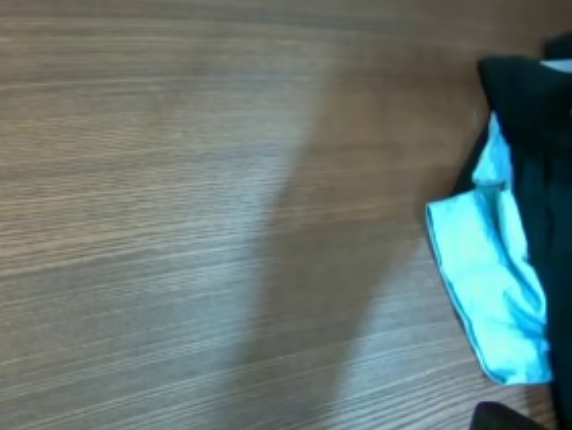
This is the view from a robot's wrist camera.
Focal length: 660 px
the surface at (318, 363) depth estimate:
45.5 centimetres.
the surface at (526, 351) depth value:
58.0 centimetres.
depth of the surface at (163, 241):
40.1 centimetres.
